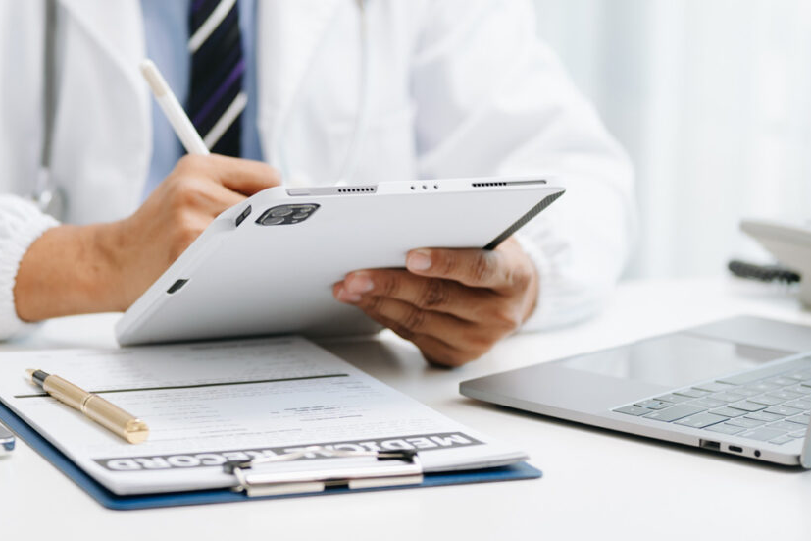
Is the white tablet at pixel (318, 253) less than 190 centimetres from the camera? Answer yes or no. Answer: yes
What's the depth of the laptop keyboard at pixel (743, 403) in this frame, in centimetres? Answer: about 95.1 centimetres
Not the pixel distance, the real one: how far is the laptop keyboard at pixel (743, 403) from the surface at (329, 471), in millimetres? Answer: about 282 millimetres
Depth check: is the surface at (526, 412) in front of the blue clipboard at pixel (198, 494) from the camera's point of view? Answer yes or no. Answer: no
